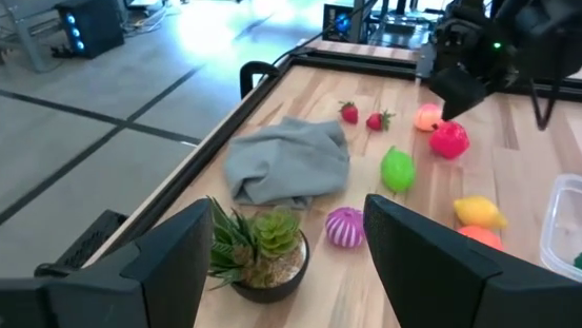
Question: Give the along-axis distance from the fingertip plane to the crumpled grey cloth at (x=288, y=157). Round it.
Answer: 15 in

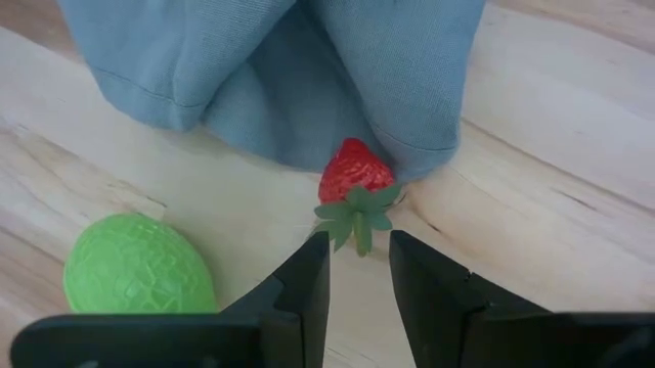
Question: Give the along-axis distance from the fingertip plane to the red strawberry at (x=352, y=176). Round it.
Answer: 1 in

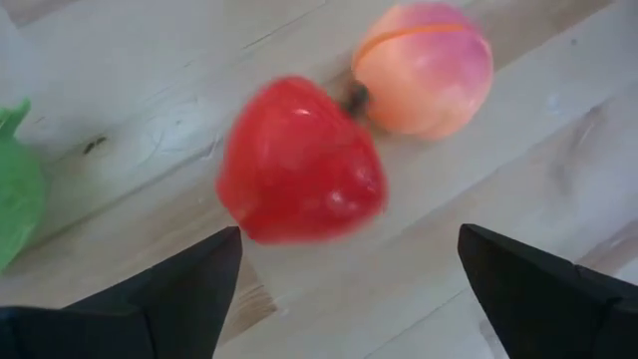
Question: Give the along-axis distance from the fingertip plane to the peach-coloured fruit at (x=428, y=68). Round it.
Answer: 1 in

